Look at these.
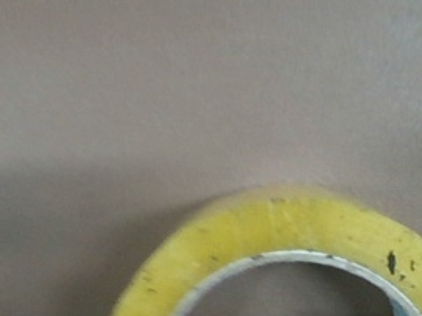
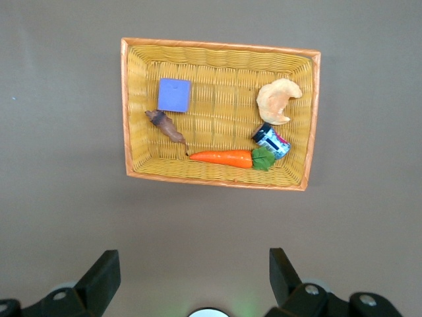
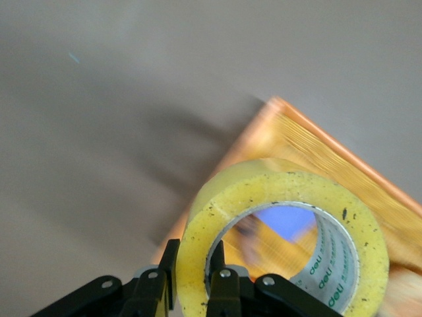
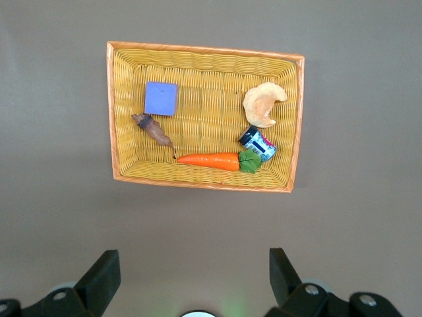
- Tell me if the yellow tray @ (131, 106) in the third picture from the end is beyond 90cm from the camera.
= No.
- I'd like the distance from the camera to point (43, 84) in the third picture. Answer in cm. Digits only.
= 40.6
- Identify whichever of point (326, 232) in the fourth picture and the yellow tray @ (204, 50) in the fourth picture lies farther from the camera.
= point (326, 232) in the fourth picture
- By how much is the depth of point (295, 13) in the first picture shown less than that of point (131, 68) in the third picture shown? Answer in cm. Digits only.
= 17.4
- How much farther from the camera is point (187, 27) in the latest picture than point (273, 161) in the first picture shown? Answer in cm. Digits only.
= 34.0
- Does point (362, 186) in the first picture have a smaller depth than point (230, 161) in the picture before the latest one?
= Yes.
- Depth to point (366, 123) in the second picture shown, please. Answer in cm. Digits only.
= 57.3
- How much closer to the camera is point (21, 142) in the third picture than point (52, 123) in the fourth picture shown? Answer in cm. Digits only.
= 17.1
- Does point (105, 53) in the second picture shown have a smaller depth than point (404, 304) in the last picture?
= Yes.
